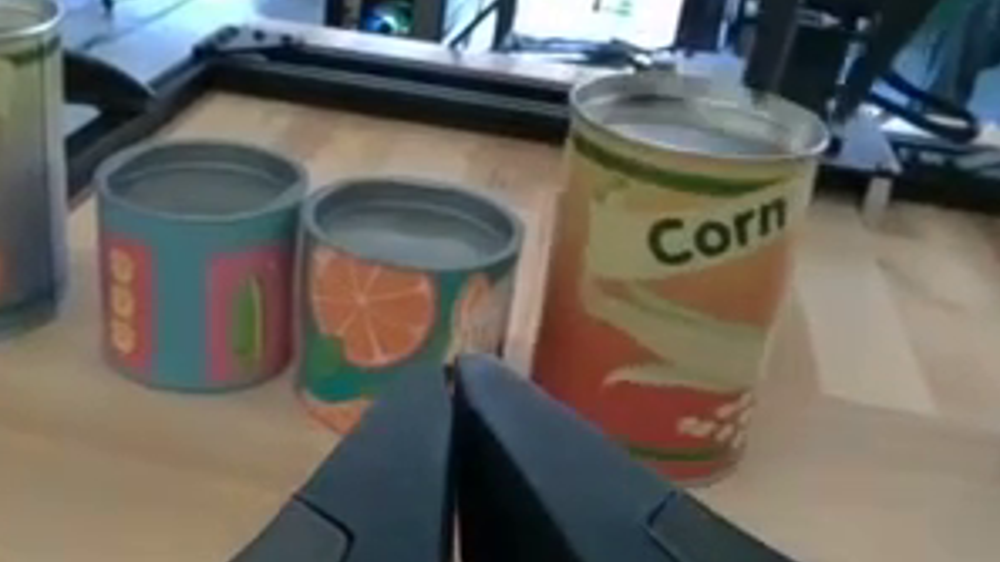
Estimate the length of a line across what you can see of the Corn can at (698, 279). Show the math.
Real span: about 5.9 cm
Edge pixels: (551, 239), (779, 302)
Span in the image = sqrt((779 - 551)^2 + (302 - 239)^2) = 237 px
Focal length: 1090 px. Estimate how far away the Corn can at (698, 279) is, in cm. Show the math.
Distance from the camera = focal length * real span / span in the image = 1090 * 5.9 / 237 = 27.1 cm
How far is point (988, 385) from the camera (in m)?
0.453
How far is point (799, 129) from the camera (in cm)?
28.4
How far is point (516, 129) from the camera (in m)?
0.679
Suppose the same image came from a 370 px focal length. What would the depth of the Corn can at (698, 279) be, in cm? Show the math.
Distance from the camera = focal length * real span / span in the image = 370 * 5.9 / 237 = 9.2 cm
